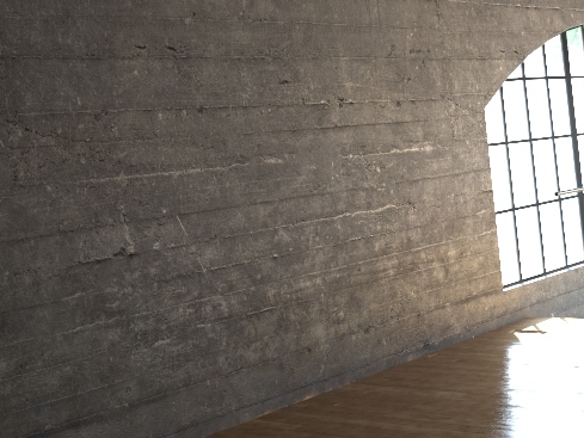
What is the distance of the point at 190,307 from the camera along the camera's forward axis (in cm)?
485

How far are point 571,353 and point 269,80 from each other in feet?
7.18

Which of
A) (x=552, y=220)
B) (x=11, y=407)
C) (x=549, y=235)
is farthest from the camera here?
(x=549, y=235)

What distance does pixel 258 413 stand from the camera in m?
5.15

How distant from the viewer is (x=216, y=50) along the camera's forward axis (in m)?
4.99

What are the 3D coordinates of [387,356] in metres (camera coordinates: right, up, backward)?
(0.52, -0.74, -5.85)

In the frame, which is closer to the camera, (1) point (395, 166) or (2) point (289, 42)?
(2) point (289, 42)

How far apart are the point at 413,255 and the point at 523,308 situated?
1.22m

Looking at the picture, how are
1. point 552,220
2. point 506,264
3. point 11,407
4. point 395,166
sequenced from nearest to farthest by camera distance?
point 11,407 < point 395,166 < point 506,264 < point 552,220

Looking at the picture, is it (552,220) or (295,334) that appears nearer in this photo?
(295,334)

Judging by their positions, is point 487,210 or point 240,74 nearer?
point 240,74

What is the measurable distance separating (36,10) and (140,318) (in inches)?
53.9

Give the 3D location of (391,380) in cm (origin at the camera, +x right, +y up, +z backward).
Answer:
(52, -83, -558)

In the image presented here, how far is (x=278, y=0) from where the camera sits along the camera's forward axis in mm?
5307

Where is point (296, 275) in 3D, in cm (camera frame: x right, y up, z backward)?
(3, -27, -535)

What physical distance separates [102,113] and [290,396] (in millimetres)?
1721

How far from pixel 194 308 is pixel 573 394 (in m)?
1.77

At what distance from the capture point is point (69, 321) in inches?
173

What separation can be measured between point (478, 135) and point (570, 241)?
2787 cm

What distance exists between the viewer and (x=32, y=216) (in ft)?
14.0

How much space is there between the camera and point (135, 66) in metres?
4.65

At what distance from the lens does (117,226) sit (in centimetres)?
457

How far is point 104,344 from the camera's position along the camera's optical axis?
4.52 m
